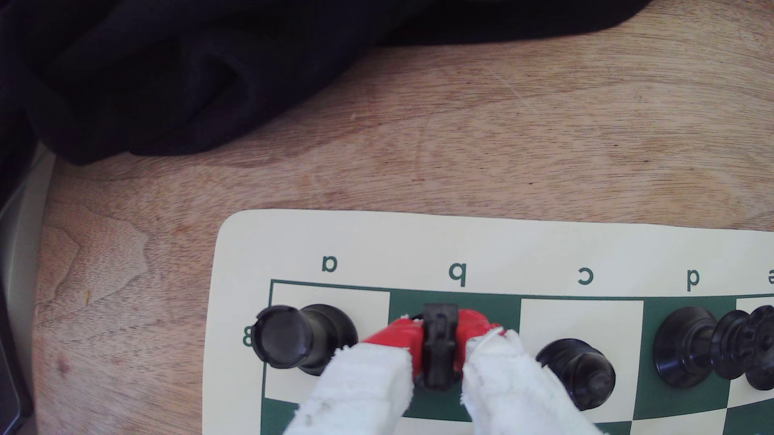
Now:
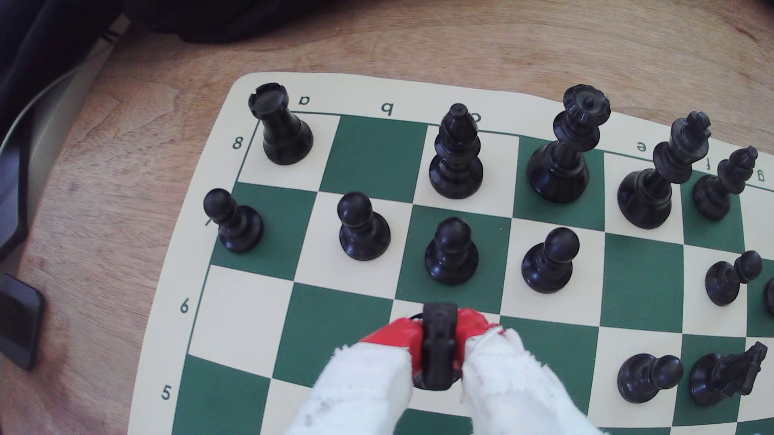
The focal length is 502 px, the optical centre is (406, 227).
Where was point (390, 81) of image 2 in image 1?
[455, 221]
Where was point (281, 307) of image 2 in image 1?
out of view
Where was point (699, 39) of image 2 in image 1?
out of view
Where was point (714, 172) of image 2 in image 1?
out of view
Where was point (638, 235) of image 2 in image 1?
[757, 398]
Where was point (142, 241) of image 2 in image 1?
out of view
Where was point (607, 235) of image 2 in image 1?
[729, 409]
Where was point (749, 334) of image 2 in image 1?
out of view
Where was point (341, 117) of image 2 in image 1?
[392, 294]
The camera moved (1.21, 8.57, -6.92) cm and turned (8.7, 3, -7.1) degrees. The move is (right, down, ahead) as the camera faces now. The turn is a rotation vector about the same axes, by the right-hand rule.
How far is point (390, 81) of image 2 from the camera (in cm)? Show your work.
Same point in image 1: (455, 221)
Lens distortion: small
Without the rotation = (455, 221) rotated by (-8.7, -3, 7.1) degrees = (425, 302)
Parallax in y = 302 - 81 = 221 px
Pixels from centre = 302 - 227 = 75 px
Depth = (focal length · move down - pixels from centre · move ahead) / parallax = (502 · 8.57 - 75 · (-6.92)) / 221 = (4302.14 - (-519)) / 221 = 4821.14 / 221 = 21.8 cm
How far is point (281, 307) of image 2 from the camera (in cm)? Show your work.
Same point in image 1: out of view, so can't triangulate
Estimated depth ≈ 17.6 cm
